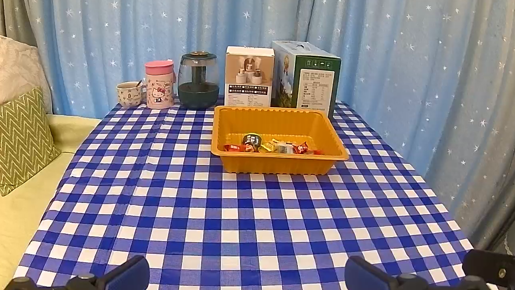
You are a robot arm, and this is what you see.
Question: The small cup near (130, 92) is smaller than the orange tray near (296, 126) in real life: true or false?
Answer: true

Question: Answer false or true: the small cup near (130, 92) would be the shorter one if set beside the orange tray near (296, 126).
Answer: true

